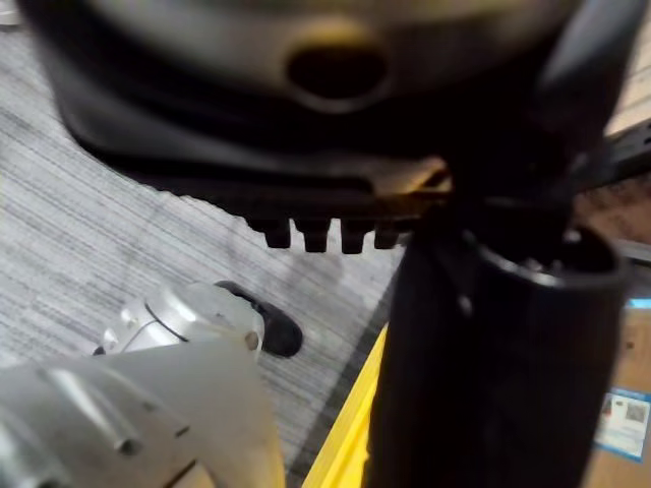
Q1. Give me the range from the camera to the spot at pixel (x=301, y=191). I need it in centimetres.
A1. 6.2 centimetres

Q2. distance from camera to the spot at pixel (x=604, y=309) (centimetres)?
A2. 4.1 centimetres

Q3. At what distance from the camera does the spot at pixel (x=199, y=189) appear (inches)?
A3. 2.5 inches

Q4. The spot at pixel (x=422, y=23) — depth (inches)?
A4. 1.4 inches

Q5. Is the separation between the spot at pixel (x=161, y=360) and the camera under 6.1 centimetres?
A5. No

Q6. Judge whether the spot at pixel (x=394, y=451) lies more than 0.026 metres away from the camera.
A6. Yes

